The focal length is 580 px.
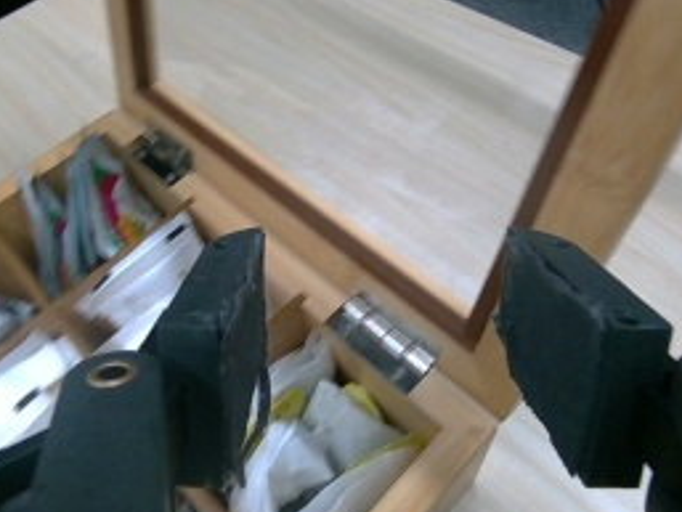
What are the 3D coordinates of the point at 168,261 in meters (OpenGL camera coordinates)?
(-0.072, -0.002, -0.239)

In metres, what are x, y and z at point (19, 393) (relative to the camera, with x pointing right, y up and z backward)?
(-0.120, -0.051, -0.214)

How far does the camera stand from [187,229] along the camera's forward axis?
24.0cm

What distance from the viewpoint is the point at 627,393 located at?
7.0 cm

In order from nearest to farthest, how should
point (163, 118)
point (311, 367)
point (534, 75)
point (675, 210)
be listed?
point (311, 367) → point (163, 118) → point (675, 210) → point (534, 75)

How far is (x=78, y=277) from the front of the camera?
23.1 centimetres

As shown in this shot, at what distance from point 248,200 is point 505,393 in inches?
4.82

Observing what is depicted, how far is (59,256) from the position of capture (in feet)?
0.777

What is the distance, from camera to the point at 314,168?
0.348 m

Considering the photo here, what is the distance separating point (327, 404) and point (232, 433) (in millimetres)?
142

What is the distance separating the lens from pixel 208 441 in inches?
2.87

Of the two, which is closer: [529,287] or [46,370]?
[529,287]

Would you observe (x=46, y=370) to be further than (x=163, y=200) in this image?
No

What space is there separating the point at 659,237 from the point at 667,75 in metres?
0.223

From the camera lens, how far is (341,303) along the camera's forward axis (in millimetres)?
210

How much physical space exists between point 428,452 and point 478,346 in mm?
36

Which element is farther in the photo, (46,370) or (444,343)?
(46,370)

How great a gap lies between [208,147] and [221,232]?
0.038 meters

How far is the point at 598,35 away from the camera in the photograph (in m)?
0.113

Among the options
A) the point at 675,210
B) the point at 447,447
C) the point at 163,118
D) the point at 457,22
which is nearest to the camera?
the point at 447,447

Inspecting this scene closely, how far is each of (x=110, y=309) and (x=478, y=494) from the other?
0.553 feet

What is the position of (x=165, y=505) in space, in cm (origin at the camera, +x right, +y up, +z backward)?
(-1.5, -2.2, -5.1)

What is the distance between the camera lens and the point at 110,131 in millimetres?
272
